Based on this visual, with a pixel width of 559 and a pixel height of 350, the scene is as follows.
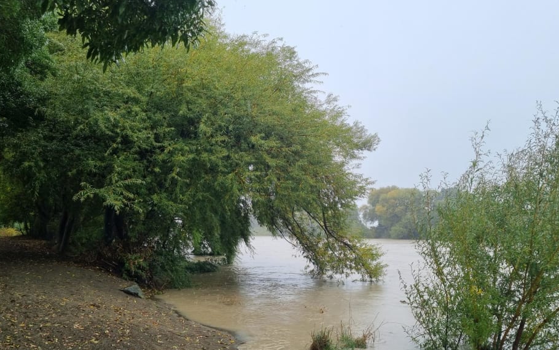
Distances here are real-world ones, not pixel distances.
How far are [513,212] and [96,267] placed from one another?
1091 cm

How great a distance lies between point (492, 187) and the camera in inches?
339

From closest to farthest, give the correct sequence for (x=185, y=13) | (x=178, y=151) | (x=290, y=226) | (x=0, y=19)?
1. (x=185, y=13)
2. (x=0, y=19)
3. (x=178, y=151)
4. (x=290, y=226)

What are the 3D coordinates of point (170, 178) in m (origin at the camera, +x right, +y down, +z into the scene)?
(-3.00, 0.08, 13.00)

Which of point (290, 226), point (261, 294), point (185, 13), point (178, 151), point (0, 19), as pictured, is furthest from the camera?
point (290, 226)

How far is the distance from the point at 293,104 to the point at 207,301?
6876 mm

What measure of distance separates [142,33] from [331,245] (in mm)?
14237

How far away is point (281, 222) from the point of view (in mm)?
18826

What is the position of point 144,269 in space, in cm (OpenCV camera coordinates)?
(-410, 288, 1439)

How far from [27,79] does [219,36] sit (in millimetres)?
7004

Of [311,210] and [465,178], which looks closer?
[465,178]

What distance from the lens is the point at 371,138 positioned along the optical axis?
2602cm

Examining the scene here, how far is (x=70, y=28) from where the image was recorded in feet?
17.9

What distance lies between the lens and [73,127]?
1271cm

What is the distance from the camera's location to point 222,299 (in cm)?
1427

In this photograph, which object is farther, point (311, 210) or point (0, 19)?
point (311, 210)

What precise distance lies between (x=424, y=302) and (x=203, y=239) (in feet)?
38.1

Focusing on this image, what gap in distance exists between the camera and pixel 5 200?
20.6 metres

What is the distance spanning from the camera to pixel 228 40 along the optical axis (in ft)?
60.2

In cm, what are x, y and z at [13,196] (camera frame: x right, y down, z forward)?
(-1118, 90, 1998)

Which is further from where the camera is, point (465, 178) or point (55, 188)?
point (55, 188)

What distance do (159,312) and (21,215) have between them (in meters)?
14.5

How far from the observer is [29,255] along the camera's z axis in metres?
14.2
